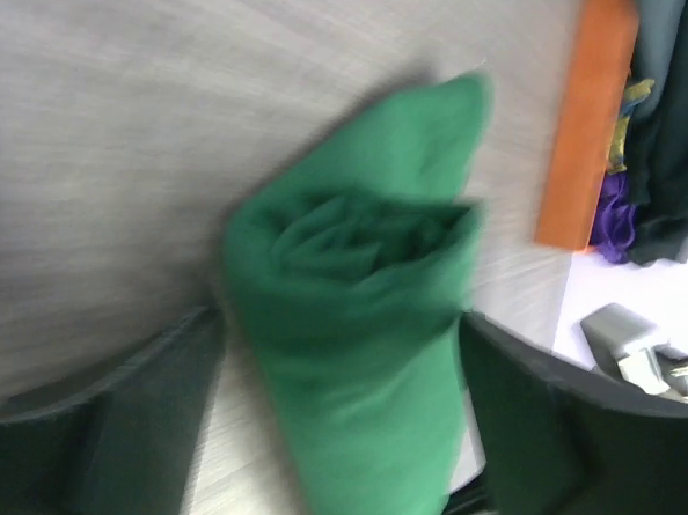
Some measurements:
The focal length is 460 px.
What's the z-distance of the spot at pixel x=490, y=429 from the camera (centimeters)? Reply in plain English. The spot at pixel x=490, y=429 sits 11.9 cm from the camera.
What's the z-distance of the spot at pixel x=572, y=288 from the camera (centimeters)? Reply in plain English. The spot at pixel x=572, y=288 sits 67.3 cm from the camera.
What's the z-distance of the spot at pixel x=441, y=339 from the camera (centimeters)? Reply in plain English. The spot at pixel x=441, y=339 sits 15.4 cm from the camera.
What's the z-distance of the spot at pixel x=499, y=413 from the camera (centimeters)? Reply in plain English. The spot at pixel x=499, y=413 sits 11.2 cm from the camera.
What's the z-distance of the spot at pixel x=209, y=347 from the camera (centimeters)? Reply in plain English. The spot at pixel x=209, y=347 sits 14.2 cm from the camera.
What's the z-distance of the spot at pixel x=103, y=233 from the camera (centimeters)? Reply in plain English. The spot at pixel x=103, y=233 sits 11.9 cm from the camera.
